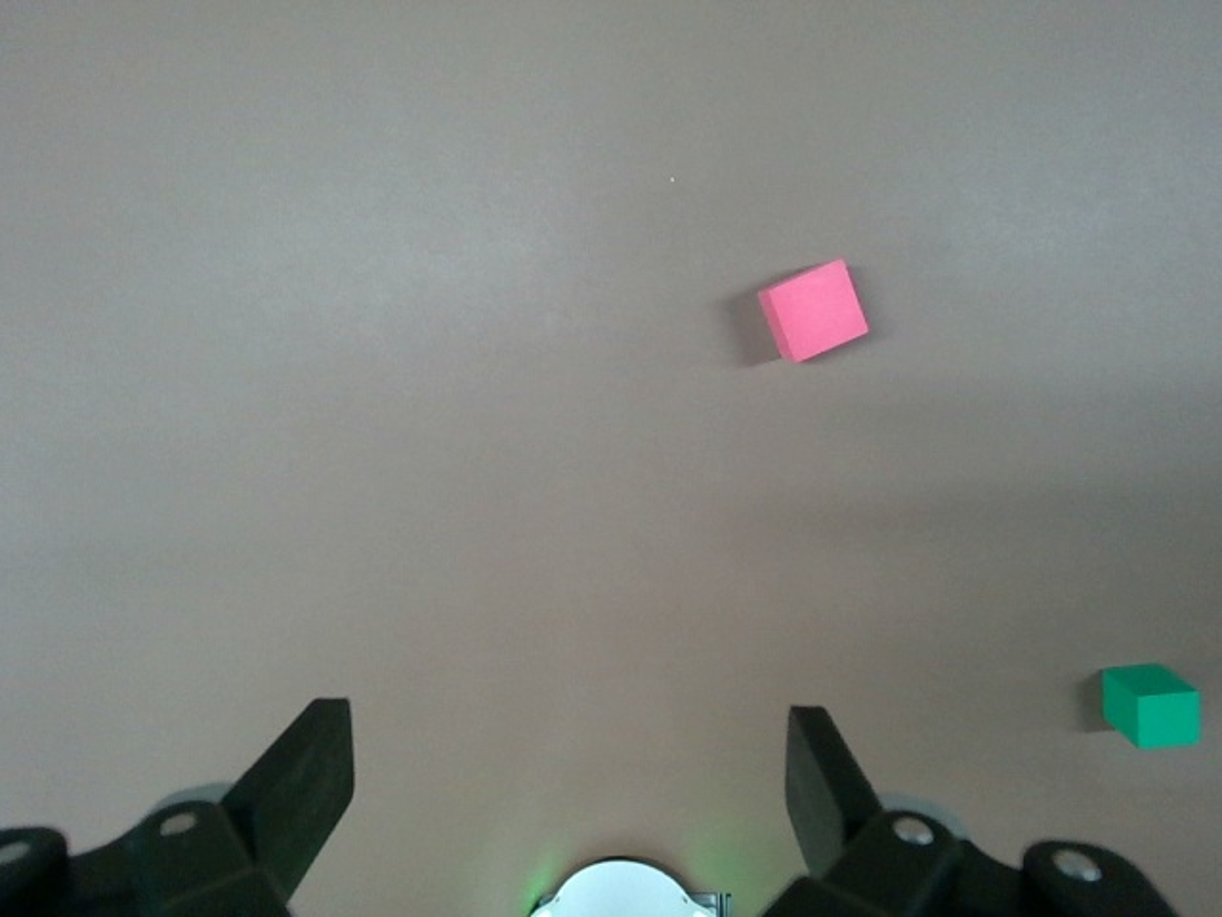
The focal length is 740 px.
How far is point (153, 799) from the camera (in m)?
0.75
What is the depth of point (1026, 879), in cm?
9.8
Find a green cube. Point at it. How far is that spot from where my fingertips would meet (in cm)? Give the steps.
Where the fingertips would meet: at (570, 746), depth ≈ 16.4 cm
Green cube: at (1152, 705), depth ≈ 61.4 cm
Ahead = object depth - fingertip depth = 61.4 - 16.4 = 45.0 cm
Right of the fingertips ≈ 45.9 cm
Down from the fingertips ≈ 13.8 cm
Total distance = sqrt(ahead^2 + right^2 + down^2) = sqrt(45.0^2 + 45.9^2 + 13.8^2) = 65.7 cm
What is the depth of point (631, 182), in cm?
59.9
